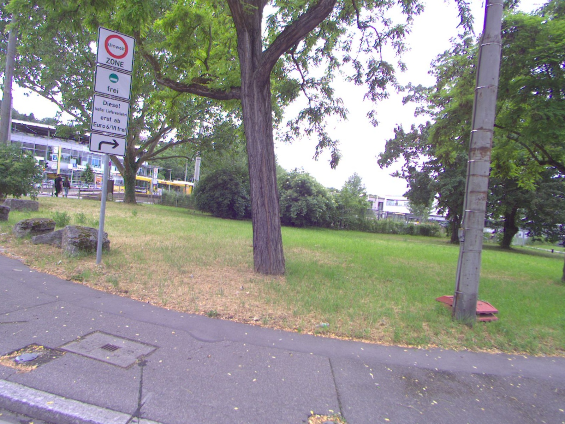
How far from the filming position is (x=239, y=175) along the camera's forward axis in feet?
94.2

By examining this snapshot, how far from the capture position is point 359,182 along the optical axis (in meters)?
72.0

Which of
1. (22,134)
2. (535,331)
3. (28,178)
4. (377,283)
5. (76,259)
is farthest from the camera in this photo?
(22,134)

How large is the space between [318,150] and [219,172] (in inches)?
681

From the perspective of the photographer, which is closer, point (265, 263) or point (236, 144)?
point (265, 263)

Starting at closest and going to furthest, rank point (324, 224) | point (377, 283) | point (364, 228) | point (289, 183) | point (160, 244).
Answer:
point (377, 283) → point (160, 244) → point (289, 183) → point (324, 224) → point (364, 228)

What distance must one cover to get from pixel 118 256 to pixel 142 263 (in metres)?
0.91

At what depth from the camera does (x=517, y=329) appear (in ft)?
16.2

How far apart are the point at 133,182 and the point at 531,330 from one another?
80.5ft

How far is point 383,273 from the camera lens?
824 centimetres

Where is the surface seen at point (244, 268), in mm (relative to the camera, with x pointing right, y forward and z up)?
(-790, 7154, -1124)

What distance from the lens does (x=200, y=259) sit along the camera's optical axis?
23.8ft

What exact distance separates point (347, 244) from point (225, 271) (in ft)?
27.9

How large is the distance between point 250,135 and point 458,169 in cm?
2586

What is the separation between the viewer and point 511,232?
29.8 m

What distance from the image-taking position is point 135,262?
254 inches

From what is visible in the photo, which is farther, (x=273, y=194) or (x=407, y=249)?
(x=407, y=249)

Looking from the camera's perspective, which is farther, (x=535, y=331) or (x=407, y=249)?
(x=407, y=249)

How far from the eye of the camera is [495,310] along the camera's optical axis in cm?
517

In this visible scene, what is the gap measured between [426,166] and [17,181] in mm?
24407

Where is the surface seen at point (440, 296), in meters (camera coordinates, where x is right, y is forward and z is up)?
(2.87, 6.50, -1.49)

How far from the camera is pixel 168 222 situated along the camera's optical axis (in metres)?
15.2

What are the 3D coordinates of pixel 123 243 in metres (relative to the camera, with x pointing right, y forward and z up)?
(-4.00, 8.51, -0.77)
